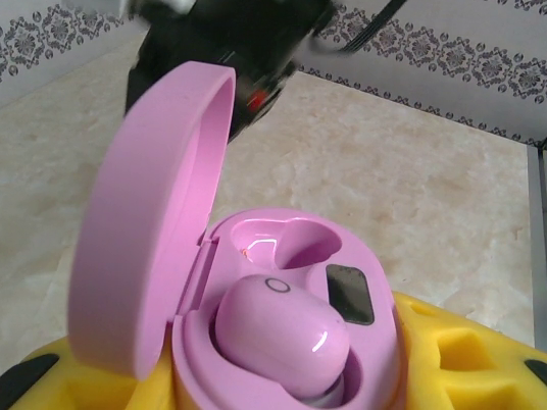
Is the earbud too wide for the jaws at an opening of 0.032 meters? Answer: nope
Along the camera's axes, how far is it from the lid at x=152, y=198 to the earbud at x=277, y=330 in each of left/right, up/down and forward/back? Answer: 0.015 meters to the right, 0.020 meters down and 0.007 meters forward
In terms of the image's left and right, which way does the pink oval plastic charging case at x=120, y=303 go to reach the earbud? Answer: right
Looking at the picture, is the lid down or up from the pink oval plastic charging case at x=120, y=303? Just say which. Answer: up
